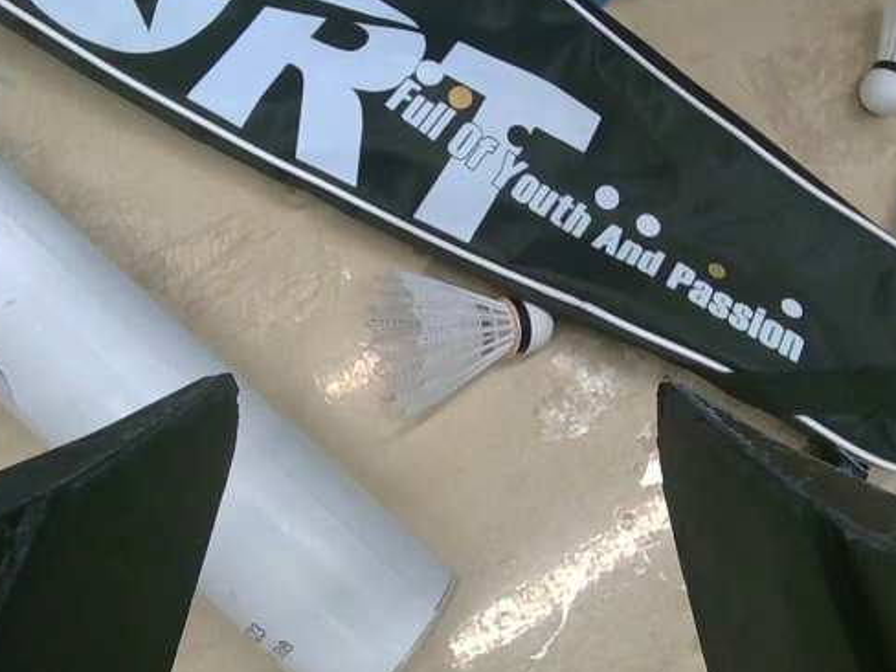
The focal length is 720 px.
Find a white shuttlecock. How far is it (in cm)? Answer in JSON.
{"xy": [441, 335], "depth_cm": 28.2}
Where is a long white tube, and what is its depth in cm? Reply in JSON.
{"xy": [314, 570], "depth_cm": 24.1}
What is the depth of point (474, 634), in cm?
30.3
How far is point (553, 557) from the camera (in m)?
0.316
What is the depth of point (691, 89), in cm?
36.9
